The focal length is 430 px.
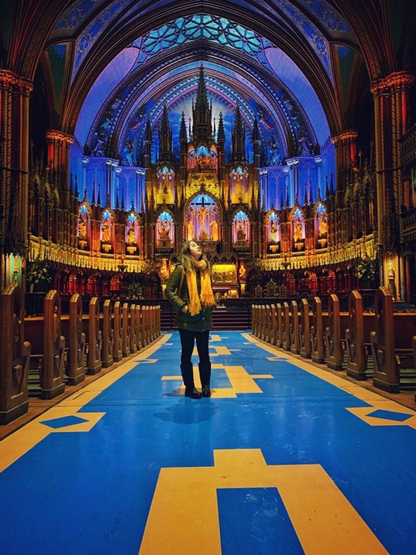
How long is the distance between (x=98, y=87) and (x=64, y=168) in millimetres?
6515

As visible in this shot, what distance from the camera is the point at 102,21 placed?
2353cm

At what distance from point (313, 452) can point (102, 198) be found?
27.1 m

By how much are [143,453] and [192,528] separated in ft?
3.86

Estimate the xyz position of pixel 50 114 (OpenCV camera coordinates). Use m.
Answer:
(-8.57, -8.90, 23.70)

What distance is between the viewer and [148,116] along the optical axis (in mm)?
31625

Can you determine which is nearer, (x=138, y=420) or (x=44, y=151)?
(x=138, y=420)

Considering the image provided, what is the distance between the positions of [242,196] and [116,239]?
351 inches

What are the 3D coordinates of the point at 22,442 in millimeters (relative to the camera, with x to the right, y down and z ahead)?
(-1528, 1358, 3584)

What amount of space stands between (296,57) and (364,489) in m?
27.0

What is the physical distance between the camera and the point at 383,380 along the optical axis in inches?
218

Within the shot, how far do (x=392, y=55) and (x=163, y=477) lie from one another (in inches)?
782

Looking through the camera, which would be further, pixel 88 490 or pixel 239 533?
pixel 88 490

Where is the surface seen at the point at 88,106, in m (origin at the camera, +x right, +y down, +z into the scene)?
(-7.34, -10.49, 26.70)

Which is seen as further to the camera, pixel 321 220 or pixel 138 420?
pixel 321 220

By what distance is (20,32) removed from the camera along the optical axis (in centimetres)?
1772

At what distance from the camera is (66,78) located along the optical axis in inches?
928

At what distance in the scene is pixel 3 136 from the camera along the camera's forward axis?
56.1ft

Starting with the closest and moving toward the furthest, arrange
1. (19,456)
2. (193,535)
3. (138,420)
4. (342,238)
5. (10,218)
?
(193,535) < (19,456) < (138,420) < (10,218) < (342,238)

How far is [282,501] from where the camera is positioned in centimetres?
253

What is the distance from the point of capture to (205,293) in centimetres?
512

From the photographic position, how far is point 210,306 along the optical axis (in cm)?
517

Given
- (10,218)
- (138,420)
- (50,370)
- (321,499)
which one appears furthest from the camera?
(10,218)
